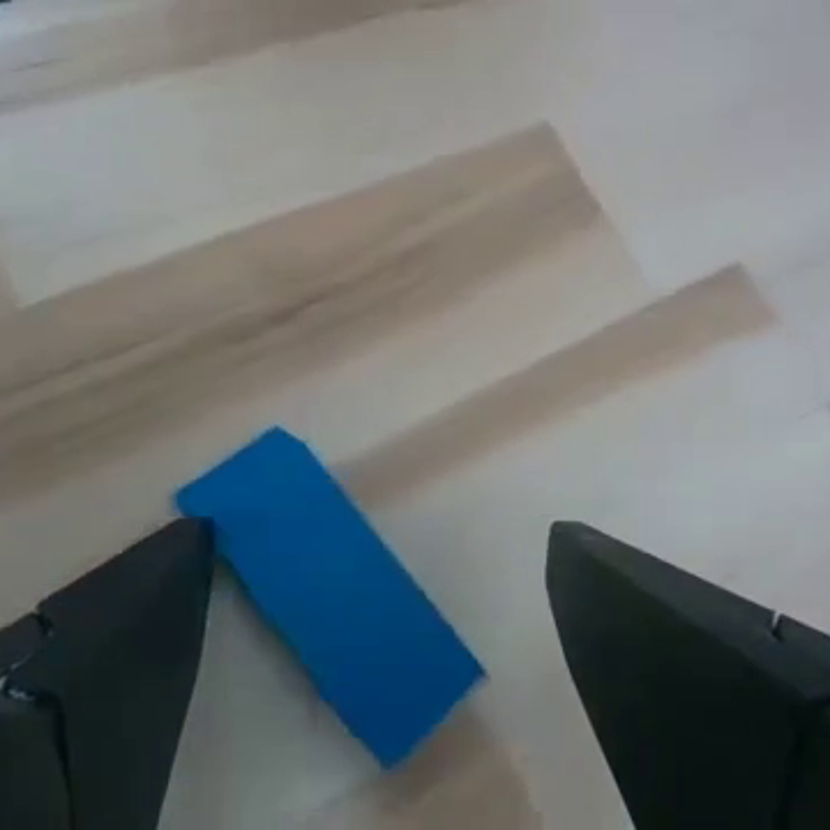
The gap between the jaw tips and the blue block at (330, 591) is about 1.1 centimeters.
